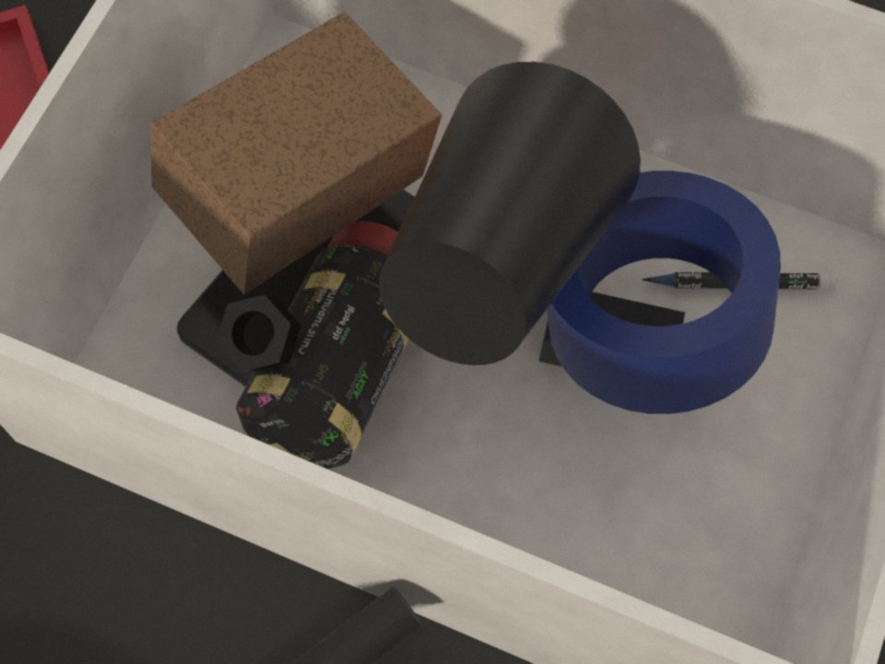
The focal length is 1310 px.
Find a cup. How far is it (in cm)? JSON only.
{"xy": [508, 210], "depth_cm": 51.4}
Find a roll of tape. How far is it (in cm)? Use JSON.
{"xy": [685, 350], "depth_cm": 57.6}
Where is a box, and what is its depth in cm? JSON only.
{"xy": [291, 149], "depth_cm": 61.3}
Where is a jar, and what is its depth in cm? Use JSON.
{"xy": [330, 355], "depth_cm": 62.1}
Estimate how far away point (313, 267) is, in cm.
66.0
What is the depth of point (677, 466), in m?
0.681
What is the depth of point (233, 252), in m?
0.617
